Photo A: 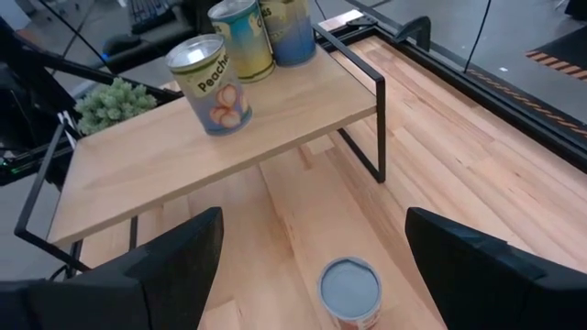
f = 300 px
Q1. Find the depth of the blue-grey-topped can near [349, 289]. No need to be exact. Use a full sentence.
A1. Seen from the camera, the blue-grey-topped can near [349, 289] lies at a depth of 31 centimeters.

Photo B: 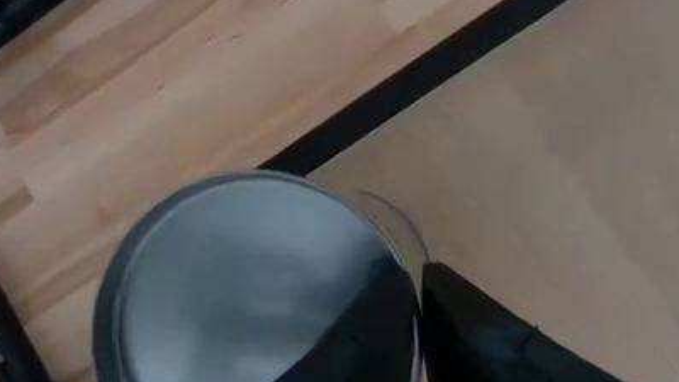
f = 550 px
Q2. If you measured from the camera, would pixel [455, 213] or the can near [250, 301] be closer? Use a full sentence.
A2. Looking at pixel [455, 213] and the can near [250, 301], what sits nearer the lens is the can near [250, 301].

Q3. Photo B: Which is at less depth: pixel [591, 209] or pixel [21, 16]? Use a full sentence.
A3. Of pixel [591, 209] and pixel [21, 16], nearest the camera position is pixel [591, 209].

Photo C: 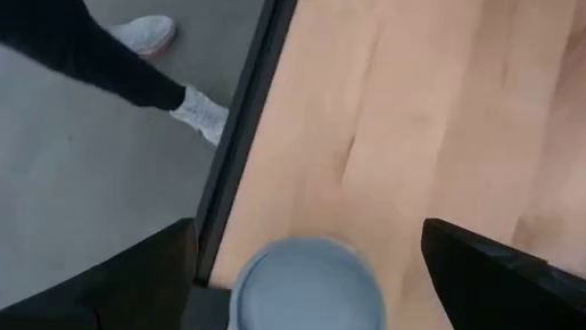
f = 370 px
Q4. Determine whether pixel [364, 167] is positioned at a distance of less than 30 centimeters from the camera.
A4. Yes.

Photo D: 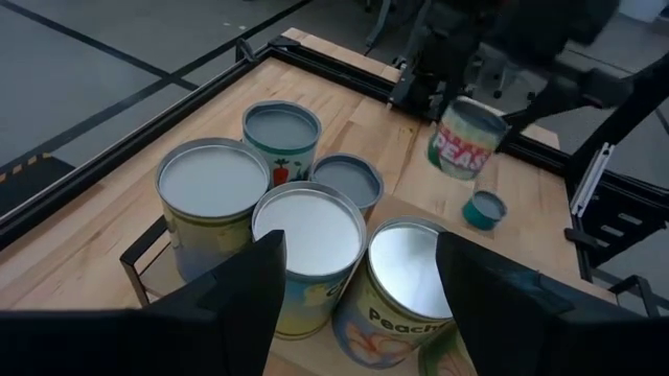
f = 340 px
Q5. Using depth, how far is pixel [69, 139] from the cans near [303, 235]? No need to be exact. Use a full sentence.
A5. A string stretched from pixel [69, 139] to the cans near [303, 235] would measure 203 centimeters.

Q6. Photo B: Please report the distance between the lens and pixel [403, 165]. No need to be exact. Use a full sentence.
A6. Along the camera's viewing axis, pixel [403, 165] is 20 centimeters out.

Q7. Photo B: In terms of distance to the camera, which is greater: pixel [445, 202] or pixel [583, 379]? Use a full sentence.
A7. Between pixel [445, 202] and pixel [583, 379], the one lying at greater depth is pixel [445, 202].

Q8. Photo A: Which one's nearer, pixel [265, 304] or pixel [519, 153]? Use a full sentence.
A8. Of pixel [265, 304] and pixel [519, 153], the camera is closer to pixel [265, 304].

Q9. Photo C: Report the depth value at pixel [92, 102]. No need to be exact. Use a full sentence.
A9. The image puts pixel [92, 102] at a depth of 108 centimeters.

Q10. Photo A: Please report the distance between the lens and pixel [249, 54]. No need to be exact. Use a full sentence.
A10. The camera sees pixel [249, 54] at a depth of 41 centimeters.

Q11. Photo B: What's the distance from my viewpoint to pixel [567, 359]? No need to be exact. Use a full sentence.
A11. The range from the camera to pixel [567, 359] is 6 centimeters.

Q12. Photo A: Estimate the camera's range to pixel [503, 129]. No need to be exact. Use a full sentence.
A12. The camera is separated from pixel [503, 129] by 46 centimeters.

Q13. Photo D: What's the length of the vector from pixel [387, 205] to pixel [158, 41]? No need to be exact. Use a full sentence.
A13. From pixel [387, 205] to pixel [158, 41] it is 272 centimeters.

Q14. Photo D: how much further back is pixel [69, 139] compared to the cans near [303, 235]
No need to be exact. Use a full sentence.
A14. The camera's distance to pixel [69, 139] is greater than its distance to the cans near [303, 235] by 151 centimeters.

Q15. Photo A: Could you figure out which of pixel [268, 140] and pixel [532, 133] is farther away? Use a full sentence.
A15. Of pixel [268, 140] and pixel [532, 133], the one with the larger depth is pixel [532, 133].

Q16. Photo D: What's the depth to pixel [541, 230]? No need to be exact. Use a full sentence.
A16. The z-distance from the camera to pixel [541, 230] is 61 centimeters.

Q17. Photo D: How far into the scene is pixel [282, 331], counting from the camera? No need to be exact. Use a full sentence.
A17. Pixel [282, 331] appears at a camera distance of 24 centimeters.

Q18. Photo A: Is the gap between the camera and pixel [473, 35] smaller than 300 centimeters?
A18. Yes.

